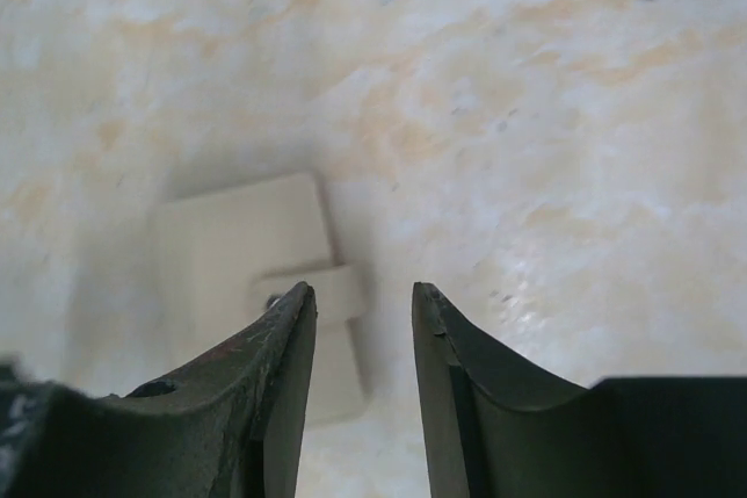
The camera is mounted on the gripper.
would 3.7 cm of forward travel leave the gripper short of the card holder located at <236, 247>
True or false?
true

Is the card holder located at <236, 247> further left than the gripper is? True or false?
true

